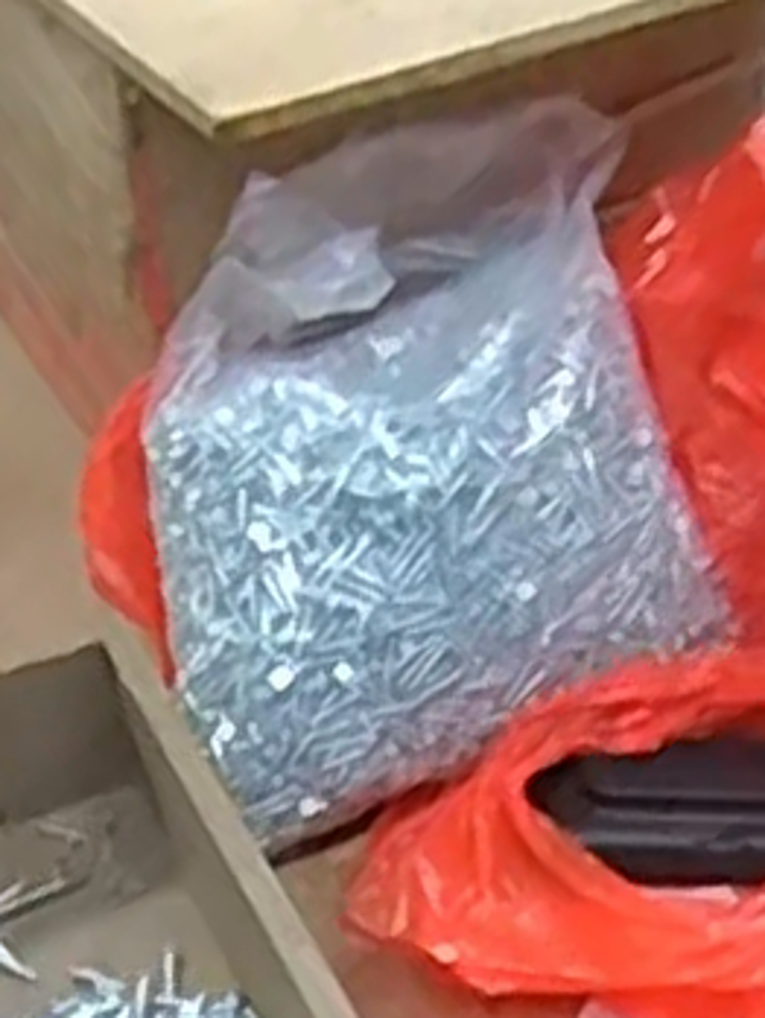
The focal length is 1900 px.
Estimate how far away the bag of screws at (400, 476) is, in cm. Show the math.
Edge pixels: (336, 148), (469, 758)
Actual span ≈ 19.1 cm
Span in the image = sqrt((469 - 336)^2 + (758 - 148)^2) = 624 px
Depth = focal length * actual span / span in the image = 1900 * 19.1 / 624 = 58.2 cm
